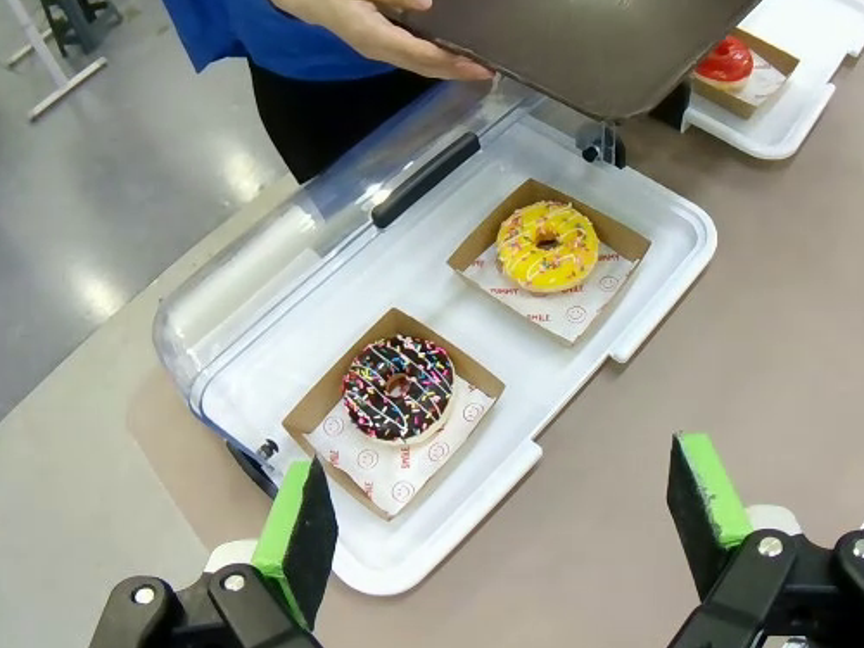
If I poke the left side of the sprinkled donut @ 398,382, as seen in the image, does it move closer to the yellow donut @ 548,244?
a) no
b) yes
b

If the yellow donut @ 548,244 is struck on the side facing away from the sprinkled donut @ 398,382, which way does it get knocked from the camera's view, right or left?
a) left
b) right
a

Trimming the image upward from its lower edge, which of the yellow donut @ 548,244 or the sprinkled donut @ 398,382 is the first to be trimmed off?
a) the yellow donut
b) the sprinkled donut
b

